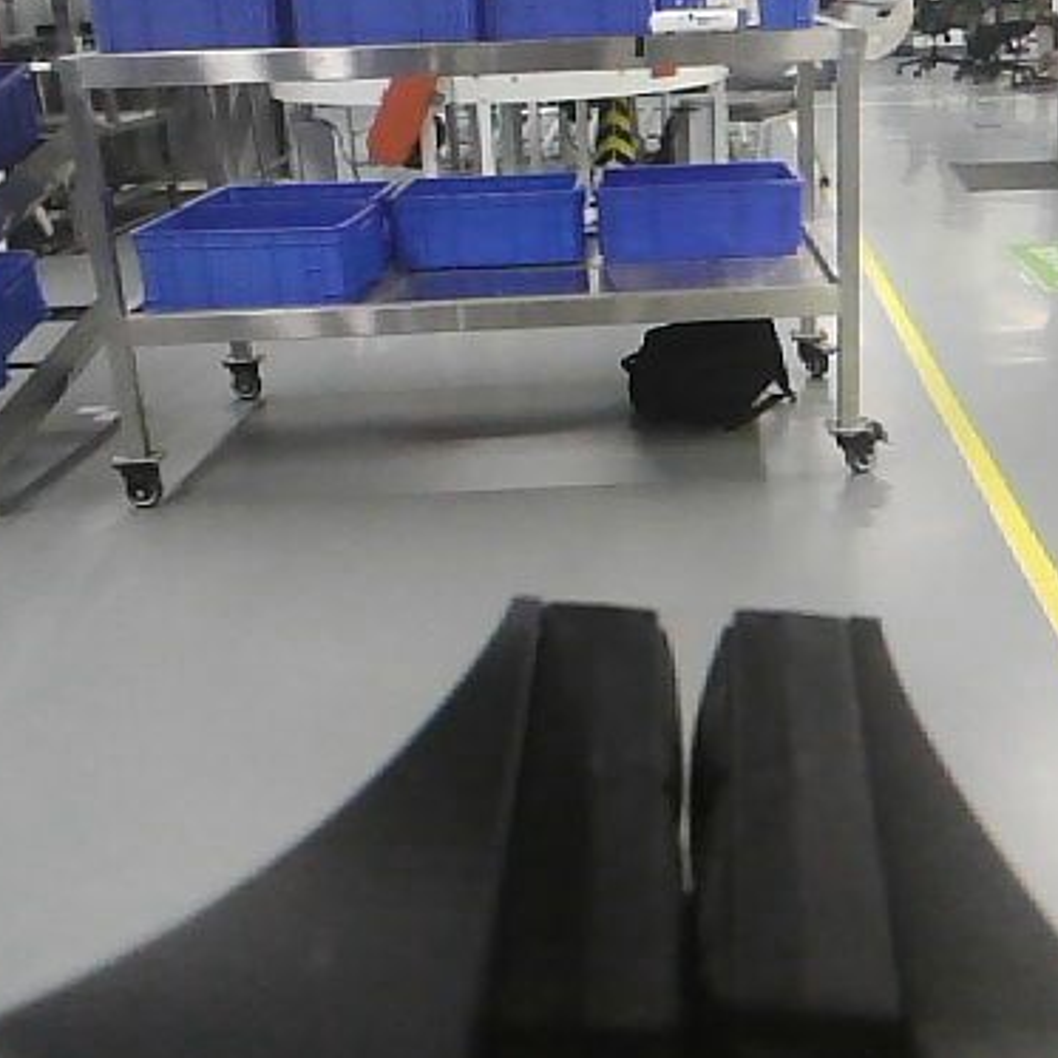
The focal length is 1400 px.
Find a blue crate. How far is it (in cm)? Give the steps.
Location: (251, 245)
Edges: (140, 252), (387, 240)
Size in pixels = sqrt((387 - 140)**2 + (252 - 240)**2) = 247 px
True size ~ 46.7 cm
Distance = focal length * true size / size in pixels = 1400 * 46.7 / 247 = 264.7 cm
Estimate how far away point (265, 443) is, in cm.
298.6
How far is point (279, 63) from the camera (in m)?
2.453
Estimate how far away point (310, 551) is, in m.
2.443
